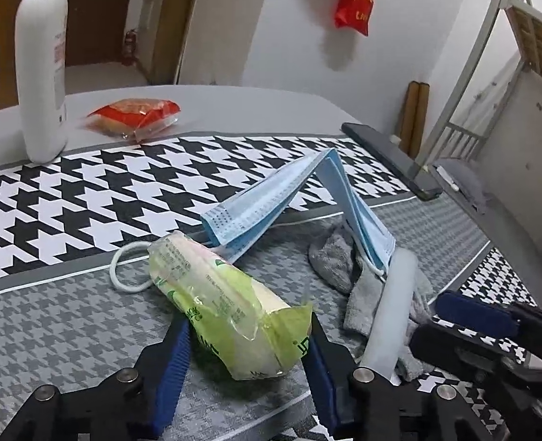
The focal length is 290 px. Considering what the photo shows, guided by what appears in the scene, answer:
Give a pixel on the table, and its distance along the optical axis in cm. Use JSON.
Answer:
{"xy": [53, 327], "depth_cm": 10.3}

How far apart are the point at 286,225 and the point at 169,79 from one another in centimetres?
269.2

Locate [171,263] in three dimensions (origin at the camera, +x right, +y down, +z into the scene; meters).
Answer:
(-0.044, 0.019, 0.121)

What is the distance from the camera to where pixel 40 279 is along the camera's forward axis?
117 millimetres

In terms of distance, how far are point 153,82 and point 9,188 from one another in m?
2.690

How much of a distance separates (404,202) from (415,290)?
6.05 inches

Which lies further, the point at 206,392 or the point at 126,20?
the point at 126,20

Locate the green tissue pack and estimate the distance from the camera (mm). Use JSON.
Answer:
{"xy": [223, 317], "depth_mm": 104}

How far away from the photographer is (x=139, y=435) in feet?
0.176

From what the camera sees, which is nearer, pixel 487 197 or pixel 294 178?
pixel 294 178

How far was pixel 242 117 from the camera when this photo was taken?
335mm

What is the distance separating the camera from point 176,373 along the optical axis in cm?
8.7

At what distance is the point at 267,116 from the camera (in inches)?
14.23

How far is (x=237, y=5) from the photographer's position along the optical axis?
1.116 m

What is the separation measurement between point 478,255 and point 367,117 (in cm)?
178.7

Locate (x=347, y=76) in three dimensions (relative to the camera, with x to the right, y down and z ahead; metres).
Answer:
(0.454, -0.836, 1.501)

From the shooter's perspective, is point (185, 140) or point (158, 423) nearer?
point (158, 423)

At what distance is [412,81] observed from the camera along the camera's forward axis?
1827mm

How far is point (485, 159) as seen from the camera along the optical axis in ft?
5.483
